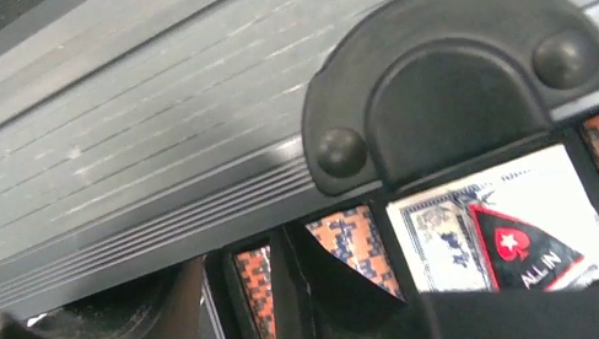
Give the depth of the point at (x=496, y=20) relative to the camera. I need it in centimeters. 6.6 cm
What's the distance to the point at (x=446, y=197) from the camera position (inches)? 11.3 in
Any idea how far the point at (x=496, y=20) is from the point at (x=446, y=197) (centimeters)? 23.0 cm
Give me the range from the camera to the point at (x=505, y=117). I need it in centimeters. 6.7 cm
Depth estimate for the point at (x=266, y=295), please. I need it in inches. 11.7 in
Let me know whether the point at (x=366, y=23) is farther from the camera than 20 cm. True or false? false
